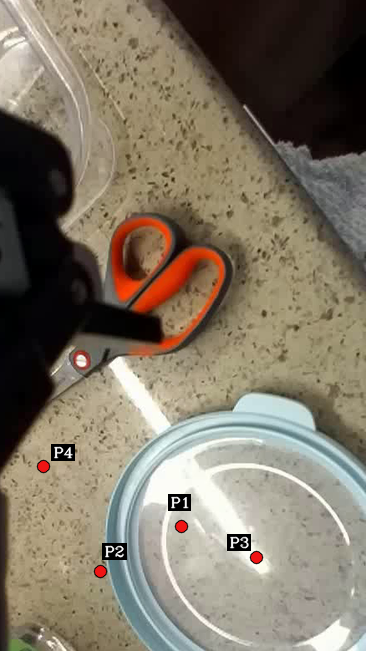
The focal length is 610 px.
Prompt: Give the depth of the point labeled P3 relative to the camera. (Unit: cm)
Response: 36 centimeters

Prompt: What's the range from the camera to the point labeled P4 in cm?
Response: 41 centimeters

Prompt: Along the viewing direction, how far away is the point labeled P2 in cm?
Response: 41 centimeters

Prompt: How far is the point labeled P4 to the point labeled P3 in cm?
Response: 16 centimeters

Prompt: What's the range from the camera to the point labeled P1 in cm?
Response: 38 centimeters

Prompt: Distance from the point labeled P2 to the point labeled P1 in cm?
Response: 8 centimeters

